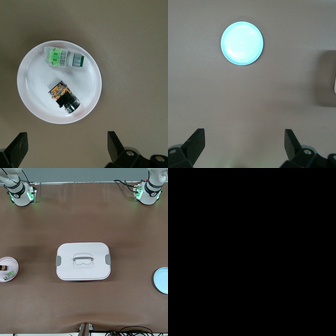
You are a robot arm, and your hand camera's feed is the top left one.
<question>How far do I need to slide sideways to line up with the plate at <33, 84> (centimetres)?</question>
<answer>Left 8.6 cm.</answer>
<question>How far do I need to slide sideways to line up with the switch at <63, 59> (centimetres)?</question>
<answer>Left 1.3 cm.</answer>
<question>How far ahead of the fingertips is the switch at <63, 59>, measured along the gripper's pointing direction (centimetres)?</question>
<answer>Roughly 11.5 cm.</answer>
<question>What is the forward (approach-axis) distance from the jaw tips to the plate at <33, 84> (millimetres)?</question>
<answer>Roughly 156 mm.</answer>
